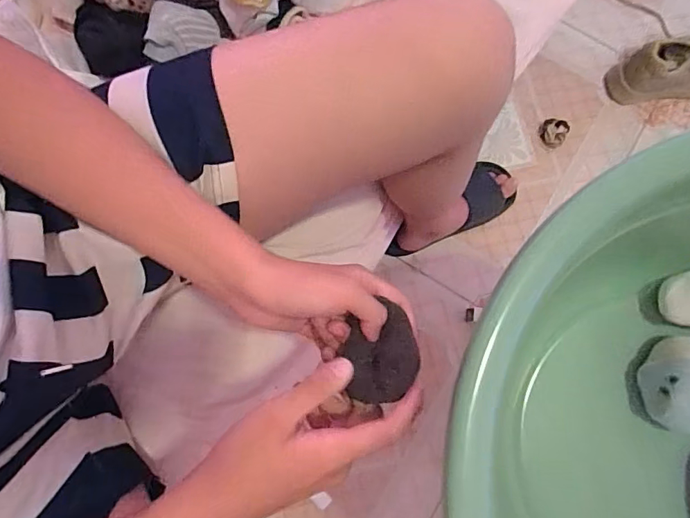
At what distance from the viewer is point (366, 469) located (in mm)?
796

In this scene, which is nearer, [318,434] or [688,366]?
[318,434]

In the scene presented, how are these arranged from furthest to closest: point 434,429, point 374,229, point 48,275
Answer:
point 434,429
point 374,229
point 48,275

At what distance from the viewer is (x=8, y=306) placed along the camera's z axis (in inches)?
12.43

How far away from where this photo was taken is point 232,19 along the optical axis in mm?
492

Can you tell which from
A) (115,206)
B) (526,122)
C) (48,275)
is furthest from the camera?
(526,122)

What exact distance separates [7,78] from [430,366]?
72.8 cm

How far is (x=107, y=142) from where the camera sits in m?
0.33

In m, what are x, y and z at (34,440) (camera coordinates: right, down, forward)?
(-0.248, 0.145, 0.368)

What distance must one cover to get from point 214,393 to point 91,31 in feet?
1.25

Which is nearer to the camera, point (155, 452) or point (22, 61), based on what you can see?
point (22, 61)

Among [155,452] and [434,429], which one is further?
[434,429]

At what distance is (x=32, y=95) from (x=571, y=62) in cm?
94.8

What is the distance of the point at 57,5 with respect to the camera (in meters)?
0.55

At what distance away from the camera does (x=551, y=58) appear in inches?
36.07

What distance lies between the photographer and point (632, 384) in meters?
0.42

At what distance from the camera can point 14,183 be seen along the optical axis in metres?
0.34

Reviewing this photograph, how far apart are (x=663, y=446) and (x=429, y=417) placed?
433mm

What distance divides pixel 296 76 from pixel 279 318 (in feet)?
0.59

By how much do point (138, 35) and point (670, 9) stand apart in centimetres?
105.6

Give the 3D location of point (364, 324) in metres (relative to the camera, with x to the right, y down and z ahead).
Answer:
(0.014, 0.048, 0.340)

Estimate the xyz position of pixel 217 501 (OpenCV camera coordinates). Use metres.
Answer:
(-0.077, 0.146, 0.279)

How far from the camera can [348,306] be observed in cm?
33.4
